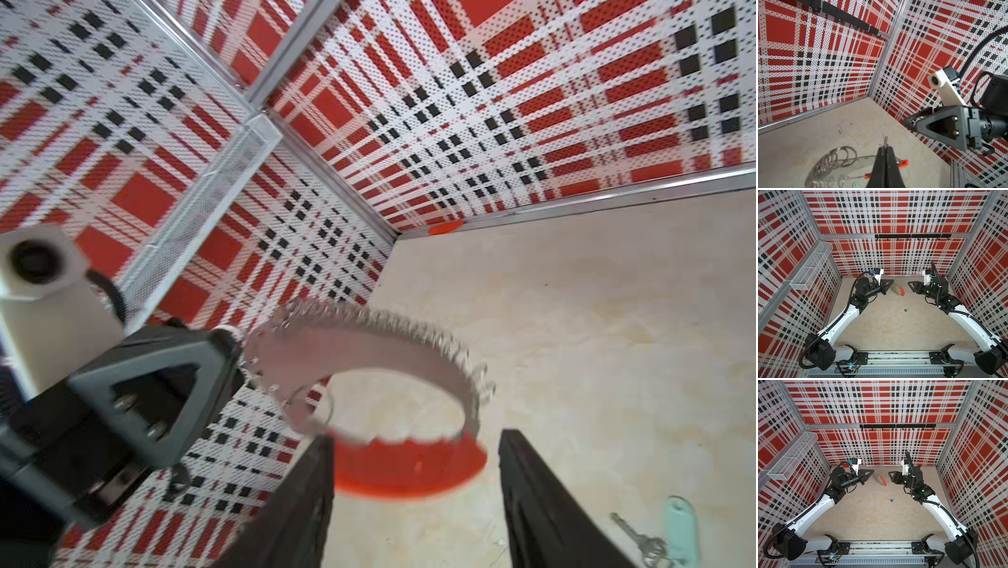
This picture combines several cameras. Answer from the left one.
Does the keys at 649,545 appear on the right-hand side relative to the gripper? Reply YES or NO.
YES
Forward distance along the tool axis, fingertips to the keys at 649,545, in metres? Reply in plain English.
The approach-axis offset between the TCP and the keys at 649,545 is 0.093 metres.
